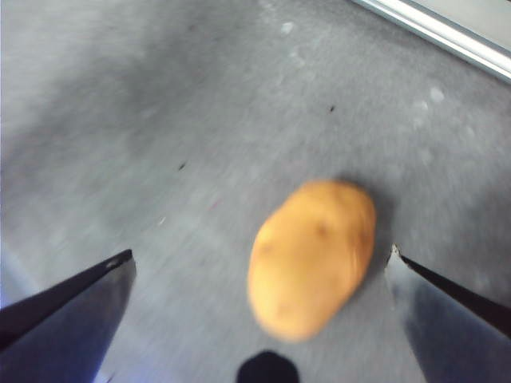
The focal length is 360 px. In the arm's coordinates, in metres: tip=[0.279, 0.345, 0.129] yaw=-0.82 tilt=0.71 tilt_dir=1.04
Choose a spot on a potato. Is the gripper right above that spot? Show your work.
Potato: pixel (311, 257)
Where the gripper would land: (286, 272)
Gap right in the picture ≈ 0.013 m
Gap up in the picture ≈ 0.008 m
Picture right, in the arm's axes = (cos(yaw), sin(yaw)) = (cos(-0.82), sin(-0.82)) = (0.682, -0.731)
Picture up, in the arm's axes = (-sin(yaw), cos(yaw)) = (0.731, 0.682)
Move = gap right · picture right + gap up · picture up = 0.013 · (0.682, -0.731) + 0.008 · (0.731, 0.682) = (0.015, -0.004) m
Target = tip + move = (0.279, 0.345) + (0.015, -0.004) = (0.294, 0.341) m
Distance to move = √(0.015² + (-0.004)²) = 0.016 m
Lined up (within 0.02 m)? 0.016 < 0.02, so yes
